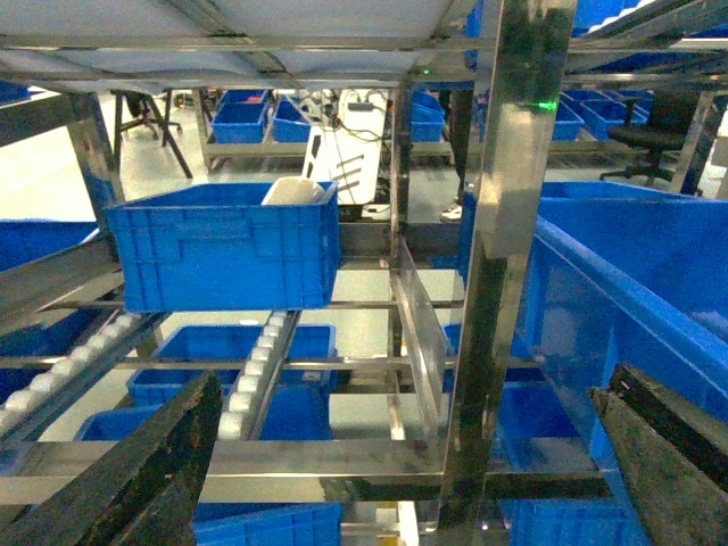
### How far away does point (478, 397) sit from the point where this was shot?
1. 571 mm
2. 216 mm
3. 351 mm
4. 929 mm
3.

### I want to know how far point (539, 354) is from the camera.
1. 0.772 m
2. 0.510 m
2.

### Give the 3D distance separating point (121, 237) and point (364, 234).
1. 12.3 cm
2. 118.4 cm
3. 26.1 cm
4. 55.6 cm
4.

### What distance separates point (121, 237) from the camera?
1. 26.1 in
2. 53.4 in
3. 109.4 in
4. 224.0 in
1.

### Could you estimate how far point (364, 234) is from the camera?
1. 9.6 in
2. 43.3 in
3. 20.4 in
2.

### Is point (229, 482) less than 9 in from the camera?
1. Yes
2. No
2.

